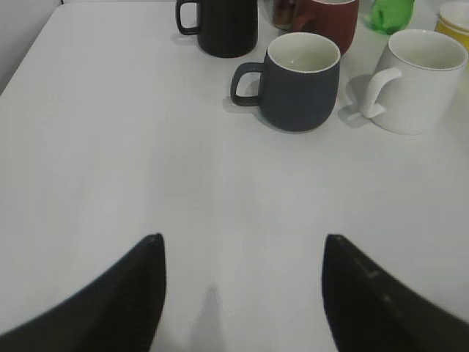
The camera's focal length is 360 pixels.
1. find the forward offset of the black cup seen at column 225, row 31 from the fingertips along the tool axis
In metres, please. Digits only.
0.424
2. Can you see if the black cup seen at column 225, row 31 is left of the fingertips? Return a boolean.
true
